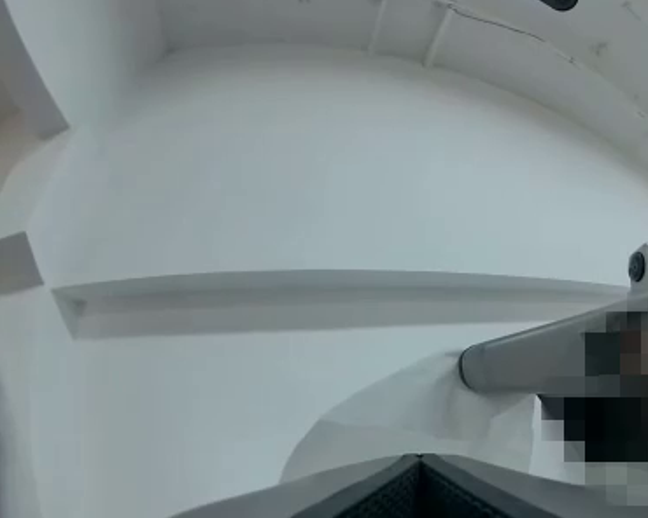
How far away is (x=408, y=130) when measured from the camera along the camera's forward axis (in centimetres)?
125.7

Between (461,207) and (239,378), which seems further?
(461,207)

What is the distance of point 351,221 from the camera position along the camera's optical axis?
983mm

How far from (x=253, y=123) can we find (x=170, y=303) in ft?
2.726

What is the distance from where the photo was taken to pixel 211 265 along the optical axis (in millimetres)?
909

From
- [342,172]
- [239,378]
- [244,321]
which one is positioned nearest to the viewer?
[239,378]

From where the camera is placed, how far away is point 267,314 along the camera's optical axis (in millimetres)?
994

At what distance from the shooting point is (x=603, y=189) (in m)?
1.236

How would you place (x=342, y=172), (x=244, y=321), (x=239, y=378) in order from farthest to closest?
(x=342, y=172), (x=244, y=321), (x=239, y=378)

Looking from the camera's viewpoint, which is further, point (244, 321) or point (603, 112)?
point (603, 112)

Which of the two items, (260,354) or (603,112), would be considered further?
(603,112)

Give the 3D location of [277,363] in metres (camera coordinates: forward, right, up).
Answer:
(0.907, -0.175, -0.352)

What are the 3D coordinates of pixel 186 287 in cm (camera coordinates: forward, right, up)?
(99.4, -50.6, -8.6)

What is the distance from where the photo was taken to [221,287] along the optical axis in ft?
3.319

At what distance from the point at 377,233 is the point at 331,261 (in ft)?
0.651

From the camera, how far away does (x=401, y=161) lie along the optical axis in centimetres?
114.2

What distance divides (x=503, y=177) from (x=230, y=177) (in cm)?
123.7

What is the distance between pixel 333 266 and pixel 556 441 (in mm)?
1166

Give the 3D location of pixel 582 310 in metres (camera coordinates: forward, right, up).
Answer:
(0.957, 1.360, -0.205)

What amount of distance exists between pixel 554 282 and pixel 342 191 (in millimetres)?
1022

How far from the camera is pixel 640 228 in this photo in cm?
110.6

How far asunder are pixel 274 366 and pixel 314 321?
0.708 ft

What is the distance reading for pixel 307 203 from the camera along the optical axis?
3.347 ft
